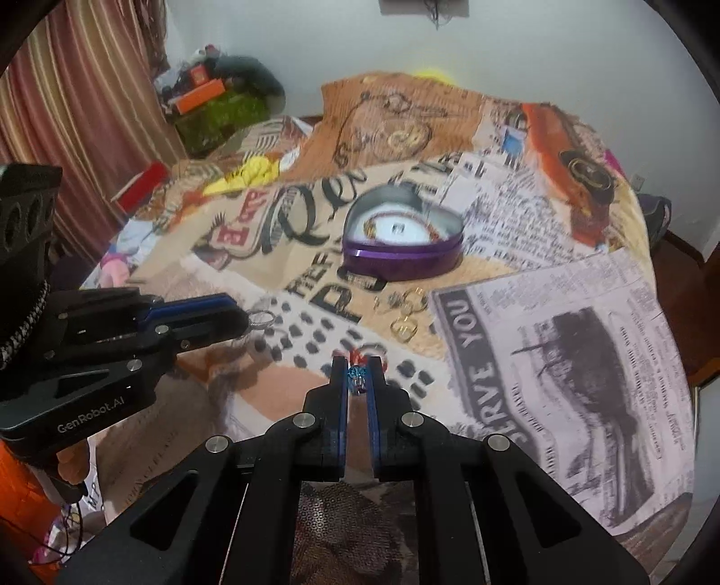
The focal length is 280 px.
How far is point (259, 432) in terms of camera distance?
130mm

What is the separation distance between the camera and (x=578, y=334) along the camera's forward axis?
0.155 m

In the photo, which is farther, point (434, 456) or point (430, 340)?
point (430, 340)

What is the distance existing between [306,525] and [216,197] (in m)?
0.401

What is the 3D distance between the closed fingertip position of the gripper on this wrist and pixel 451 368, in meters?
0.070

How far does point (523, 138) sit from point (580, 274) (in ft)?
1.520

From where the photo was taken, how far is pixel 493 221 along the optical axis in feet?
0.796

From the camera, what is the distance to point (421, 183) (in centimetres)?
28.2

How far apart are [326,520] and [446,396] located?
0.096 meters

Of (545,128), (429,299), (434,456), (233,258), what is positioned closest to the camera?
(434,456)

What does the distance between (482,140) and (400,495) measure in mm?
515

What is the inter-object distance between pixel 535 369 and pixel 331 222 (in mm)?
234

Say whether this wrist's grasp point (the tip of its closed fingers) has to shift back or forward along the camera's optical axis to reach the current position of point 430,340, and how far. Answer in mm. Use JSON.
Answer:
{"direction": "forward", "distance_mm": 49}

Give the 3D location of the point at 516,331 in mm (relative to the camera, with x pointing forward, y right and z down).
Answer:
(169, 116, 24)

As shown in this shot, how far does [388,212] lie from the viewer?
245mm

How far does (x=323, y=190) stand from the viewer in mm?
328

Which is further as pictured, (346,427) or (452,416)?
(452,416)

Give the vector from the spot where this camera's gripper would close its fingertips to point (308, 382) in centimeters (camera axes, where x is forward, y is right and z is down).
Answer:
(2.9, -2.6, 1.4)

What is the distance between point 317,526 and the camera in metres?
0.093

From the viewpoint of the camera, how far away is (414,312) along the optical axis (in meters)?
0.197

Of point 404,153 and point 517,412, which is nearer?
point 517,412

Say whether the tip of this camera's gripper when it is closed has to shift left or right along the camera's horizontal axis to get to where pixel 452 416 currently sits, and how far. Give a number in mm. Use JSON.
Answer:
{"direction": "right", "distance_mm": 57}

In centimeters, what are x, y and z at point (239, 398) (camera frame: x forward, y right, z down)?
(14.6, -6.5, 5.9)

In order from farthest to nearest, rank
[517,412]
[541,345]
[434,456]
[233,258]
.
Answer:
[233,258]
[541,345]
[517,412]
[434,456]

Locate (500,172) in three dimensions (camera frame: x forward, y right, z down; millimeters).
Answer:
(325, 213, -178)

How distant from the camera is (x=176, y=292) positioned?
0.236 meters

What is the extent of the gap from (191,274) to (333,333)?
0.575 feet
